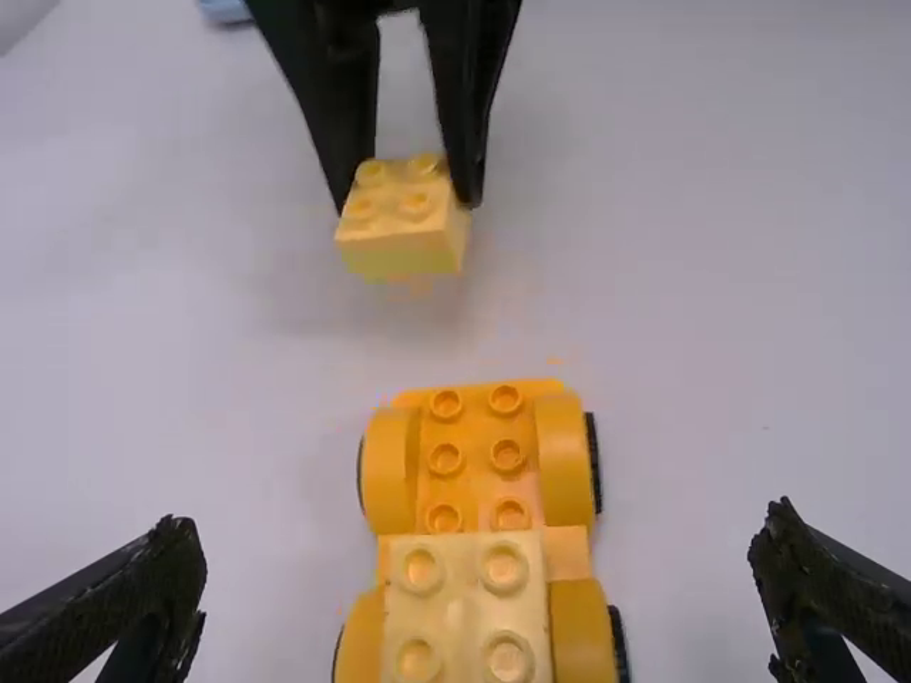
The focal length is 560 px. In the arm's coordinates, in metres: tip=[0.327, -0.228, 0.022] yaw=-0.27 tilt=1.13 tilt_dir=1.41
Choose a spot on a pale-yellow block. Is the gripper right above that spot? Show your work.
Pale-yellow block: at (403, 226)
Going straight down, the gripper lands at: (491, 577)
Offset right in the image ≈ -0.019 m
Offset up in the image ≈ 0.091 m
Image right, in the arm's axes = (cos(yaw), sin(yaw)) = (cos(-0.27), sin(-0.27)) = (0.964, -0.267)
Image up, in the arm's axes = (-sin(yaw), cos(yaw)) = (0.267, 0.964)
Move = offset right × image right + offset up × image up = -0.019 × (0.964, -0.267) + 0.091 × (0.267, 0.964) = (0.006, 0.093) m
Target = tip + move = (0.327, -0.228) + (0.006, 0.093) = (0.333, -0.135) m
Distance to move = √(0.006² + 0.093²) = 0.093 m
Lined up (within 0.02 m)? 0.093 ≥ 0.02, so no
